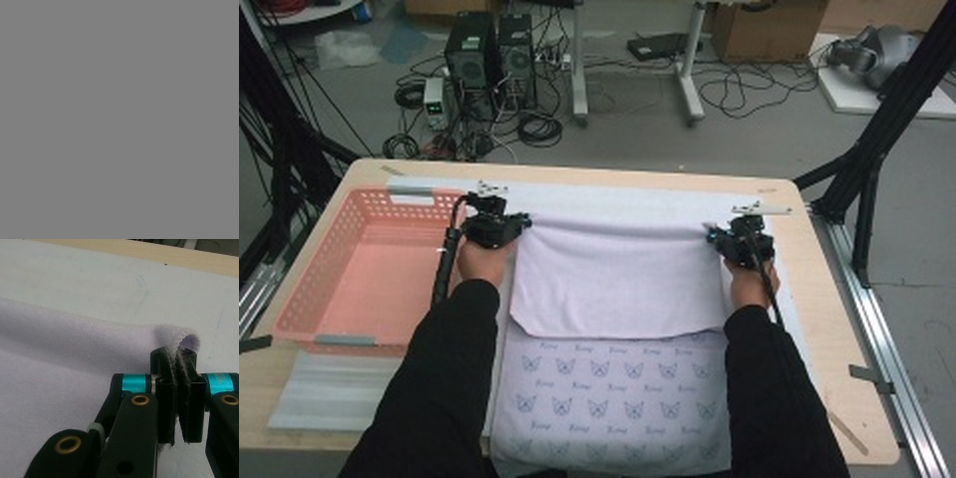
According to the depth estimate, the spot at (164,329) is four inches from the camera.
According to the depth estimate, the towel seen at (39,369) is seven inches from the camera.
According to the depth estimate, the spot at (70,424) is six inches from the camera.
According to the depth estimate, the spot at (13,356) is seven inches from the camera.
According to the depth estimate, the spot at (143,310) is eight inches from the camera.
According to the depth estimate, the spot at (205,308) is seven inches from the camera.
